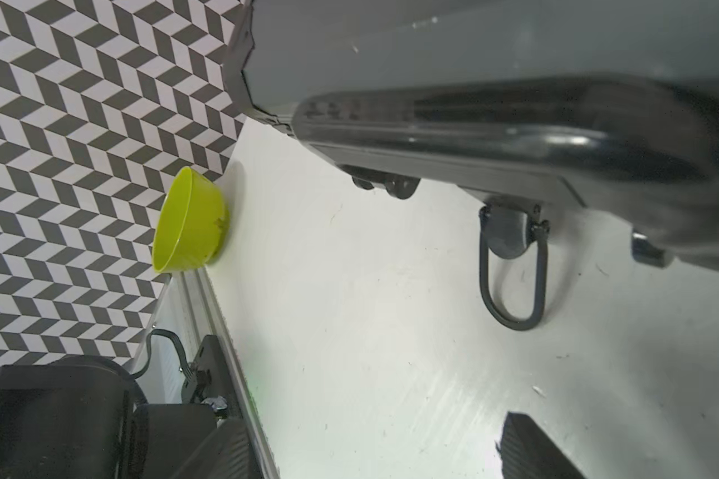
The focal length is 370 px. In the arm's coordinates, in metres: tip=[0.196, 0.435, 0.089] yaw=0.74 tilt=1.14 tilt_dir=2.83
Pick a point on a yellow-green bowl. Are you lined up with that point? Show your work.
Yellow-green bowl: at (192, 223)
Spot straight below the gripper: (508, 424)
Error right in the picture ≈ -0.278 m
Error up in the picture ≈ 0.161 m
Picture right, in the arm's axes = (cos(yaw), sin(yaw)) = (cos(0.74), sin(0.74)) = (0.738, 0.674)
Picture up, in the arm's axes = (-sin(yaw), cos(yaw)) = (-0.674, 0.738)
Move = error right × picture right + error up × picture up = -0.278 × (0.738, 0.674) + 0.161 × (-0.674, 0.738) = (-0.314, -0.069) m
Goal = tip + move = (0.196, 0.435) + (-0.314, -0.069) = (-0.118, 0.366) m
Length of the move = √((-0.314)² + (-0.069)²) = 0.321 m
Lined up (within 0.02 m)? 0.321 ≥ 0.02, so no
